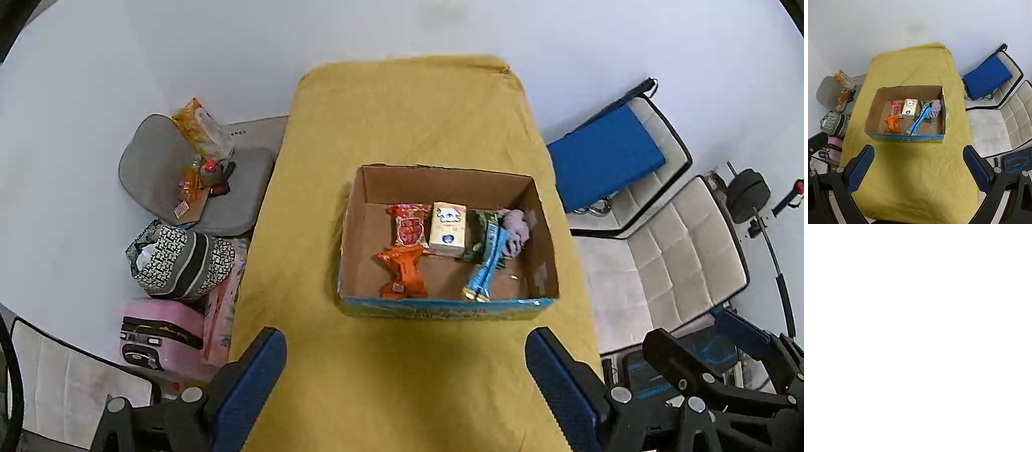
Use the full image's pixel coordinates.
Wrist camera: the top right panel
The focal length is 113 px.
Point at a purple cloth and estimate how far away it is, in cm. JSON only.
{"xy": [935, 108], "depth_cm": 52.8}
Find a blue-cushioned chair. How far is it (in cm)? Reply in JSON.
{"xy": [986, 78], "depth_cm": 83.7}
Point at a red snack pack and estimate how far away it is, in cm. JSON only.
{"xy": [896, 108], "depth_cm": 58.2}
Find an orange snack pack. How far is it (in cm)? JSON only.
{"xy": [892, 124], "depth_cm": 50.7}
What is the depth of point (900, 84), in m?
0.708
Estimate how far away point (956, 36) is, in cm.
75.4
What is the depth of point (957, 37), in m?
0.761
